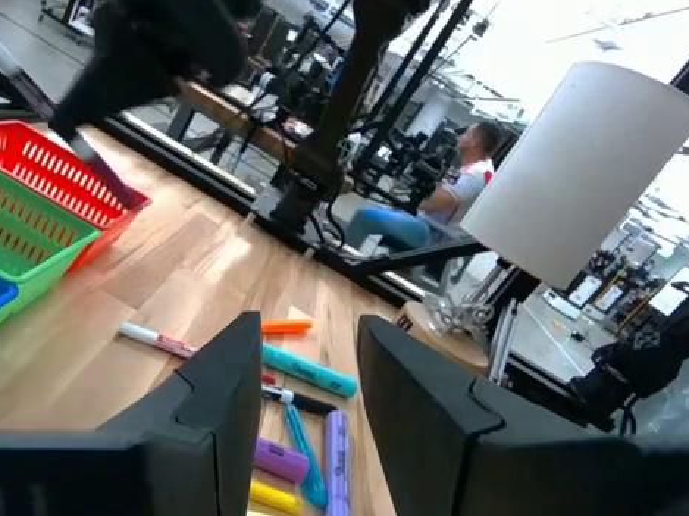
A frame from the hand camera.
1. Does the green basket @ (18,234) lie left or right of the jaws?
left
2. Compute the distance along the gripper's forward axis from the finger tips to the blue marker @ (312,485).
157 mm
3. Is 670 mm more than the distance from the fingertips to the teal marker @ (282,360)?
yes
4. how about the blue marker @ (312,485), up or down from the gripper's centerline in the gripper cam?
down
